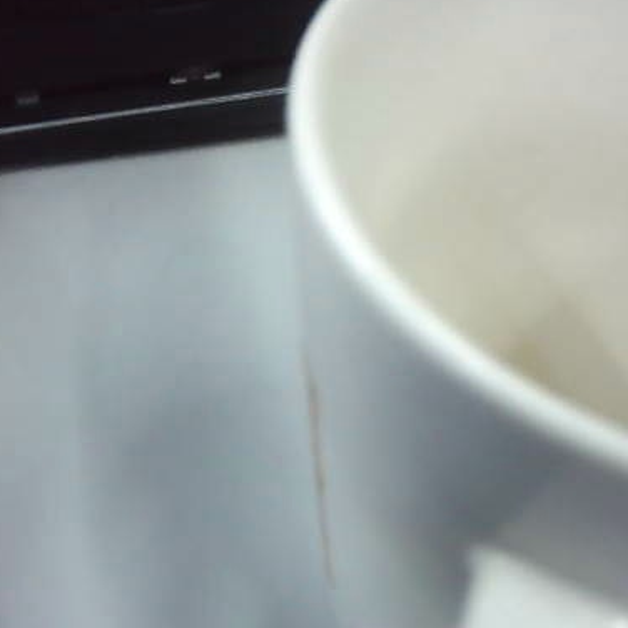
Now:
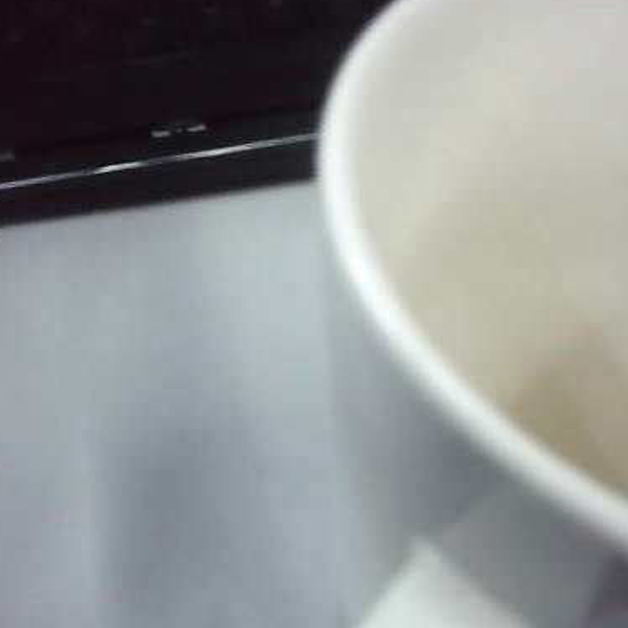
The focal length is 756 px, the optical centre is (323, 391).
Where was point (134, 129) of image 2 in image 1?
[149, 75]
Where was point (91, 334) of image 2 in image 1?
[110, 268]
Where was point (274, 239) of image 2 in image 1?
[284, 184]
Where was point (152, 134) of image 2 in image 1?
[170, 81]
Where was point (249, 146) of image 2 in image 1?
[261, 94]
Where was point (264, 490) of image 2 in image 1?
[273, 407]
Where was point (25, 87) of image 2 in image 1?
[50, 34]
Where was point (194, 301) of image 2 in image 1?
[208, 239]
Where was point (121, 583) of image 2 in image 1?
[140, 487]
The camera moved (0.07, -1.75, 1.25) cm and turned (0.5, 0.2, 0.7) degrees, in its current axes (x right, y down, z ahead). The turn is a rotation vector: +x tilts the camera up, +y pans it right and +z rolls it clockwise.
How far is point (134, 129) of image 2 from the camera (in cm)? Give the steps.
In image 1: (149, 75)
Lens distortion: small
Without the rotation = (149, 75) rotated by (-0.5, -0.2, -0.7) degrees = (143, 85)
Disparity in y = 85 − 129 = -44 px
Pixels from centre = 85 − 391 = -306 px
Depth = (focal length × move down − pixels from centre × move ahead) / disparity = (756 × (-1.75) − (-306) × 1.25) / (-44) = (-1323 − (-382.5)) / (-44) = -940.5 / (-44) = 21.4 cm
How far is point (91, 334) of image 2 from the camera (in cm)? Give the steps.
In image 1: (110, 268)
Lens distortion: small
Without the rotation = (110, 268) rotated by (-0.5, -0.2, -0.7) degrees = (106, 277)
Disparity in y = 277 − 334 = -57 px
Pixels from centre = 277 − 391 = -114 px
Depth = (focal length × move down − pixels from centre × move ahead) / disparity = (756 × (-1.75) − (-114) × 1.25) / (-57) = (-1323 − (-142.5)) / (-57) = -1180.5 / (-57) = 20.7 cm
